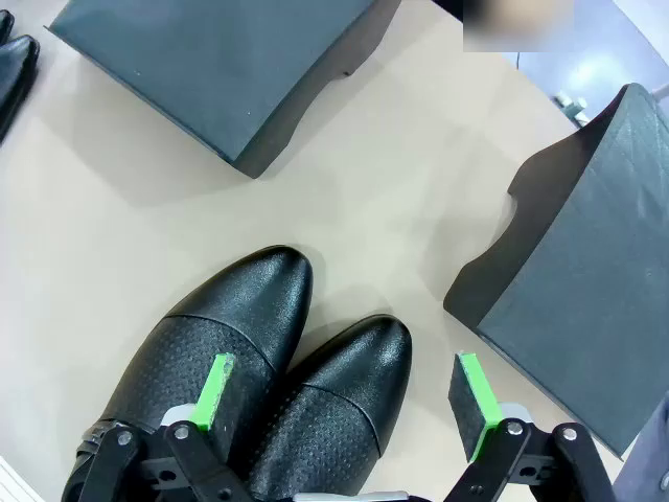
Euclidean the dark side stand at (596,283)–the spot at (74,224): 38.6 centimeters
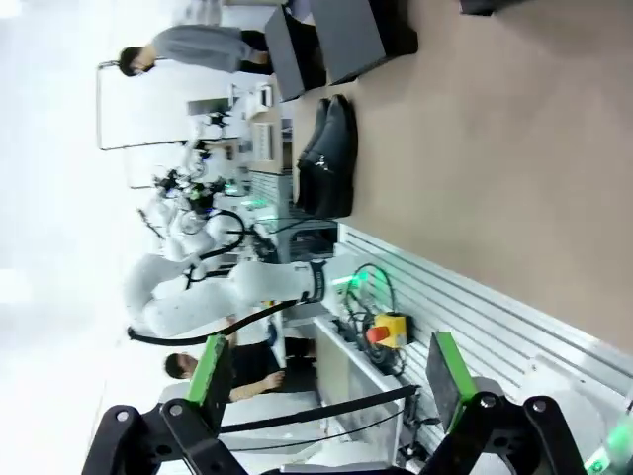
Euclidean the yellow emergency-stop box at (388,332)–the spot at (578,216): 59.8 centimeters
